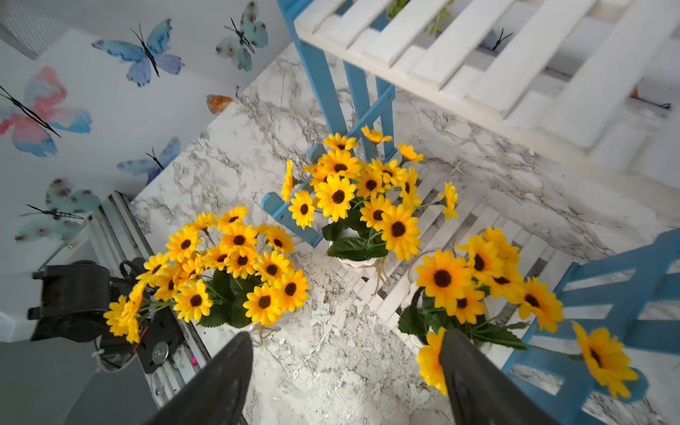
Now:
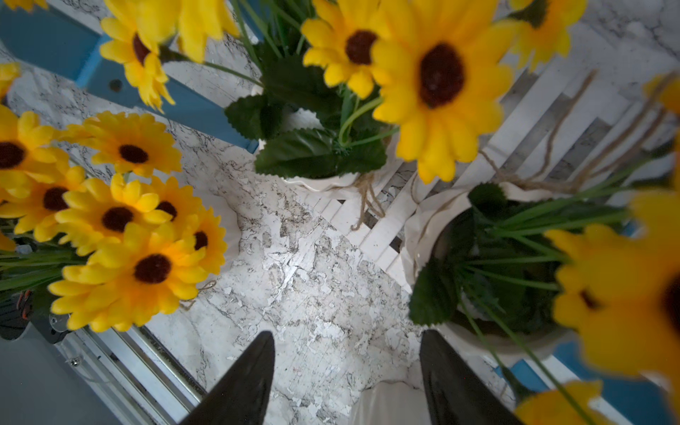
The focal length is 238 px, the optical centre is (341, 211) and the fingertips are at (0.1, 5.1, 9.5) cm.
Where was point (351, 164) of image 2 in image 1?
[372, 254]
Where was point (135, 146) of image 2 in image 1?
[278, 240]
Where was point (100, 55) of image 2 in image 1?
[283, 207]
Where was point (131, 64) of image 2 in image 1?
[296, 212]
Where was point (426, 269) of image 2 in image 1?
[408, 309]
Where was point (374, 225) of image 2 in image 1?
[386, 297]
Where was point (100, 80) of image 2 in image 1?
[279, 215]
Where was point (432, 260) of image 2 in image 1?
[410, 306]
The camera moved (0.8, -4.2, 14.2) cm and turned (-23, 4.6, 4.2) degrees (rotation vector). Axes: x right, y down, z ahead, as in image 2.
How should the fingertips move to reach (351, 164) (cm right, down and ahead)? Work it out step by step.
Same point in image 1: (372, 254)
Lens distortion: small
Without the rotation = (372, 254) rotated by (23, -4.6, -4.2) degrees = (352, 155)
Parallax in y = 155 - 164 = -9 px, too small to triangulate
Depth ≈ 12.7 cm
Right of the camera ≈ 0.5 cm
Down from the camera ≈ -2.3 cm
Offset = (right, down, depth) - fingertips = (0.5, -2.3, 12.7) - (0.1, 5.1, 9.5) = (0.4, -7.4, 3.2) cm
Between the fingers? no
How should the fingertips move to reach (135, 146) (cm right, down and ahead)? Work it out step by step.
Same point in image 1: (278, 240)
Lens distortion: small
Without the rotation = (278, 240) rotated by (23, -4.6, -4.2) degrees = (253, 148)
Parallax in x = 253 - 135 = 118 px
Pixels from centre = 253 - 341 = -88 px
Depth = (focal length · move right - pixels from centre · move ahead) / parallax = (238 · 0.8 - (-88) · 14.2) / 118 = (190.4 - (-1249.6)) / 118 = 1440 / 118 = 12.2 cm
Right of the camera ≈ -10.6 cm
Down from the camera ≈ -3.1 cm
Offset = (right, down, depth) - fingertips = (-10.6, -3.1, 12.2) - (0.1, 5.1, 9.5) = (-10.7, -8.2, 2.7) cm
Between the fingers? no
